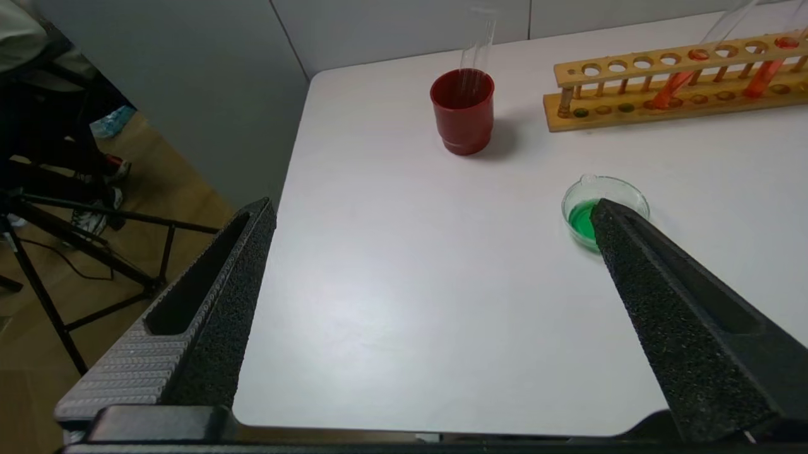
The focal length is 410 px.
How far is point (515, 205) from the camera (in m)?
0.516
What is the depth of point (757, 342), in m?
0.072
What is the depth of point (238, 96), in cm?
83.9
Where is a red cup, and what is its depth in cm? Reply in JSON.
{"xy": [464, 112], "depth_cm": 50.3}
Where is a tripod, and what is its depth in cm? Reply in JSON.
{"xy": [74, 237], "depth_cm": 124.9}
